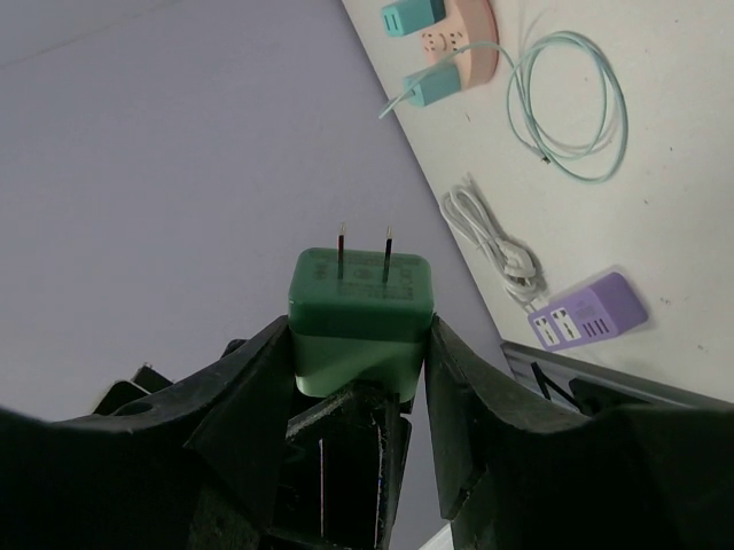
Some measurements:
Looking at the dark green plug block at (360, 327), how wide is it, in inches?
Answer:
It measures about 1.5 inches.
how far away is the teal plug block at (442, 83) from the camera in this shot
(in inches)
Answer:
That's 16.6 inches.
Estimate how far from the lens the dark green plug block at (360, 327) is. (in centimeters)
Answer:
About 12.6 centimeters from the camera.
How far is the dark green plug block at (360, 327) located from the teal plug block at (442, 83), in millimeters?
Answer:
I'd say 361 millimeters.
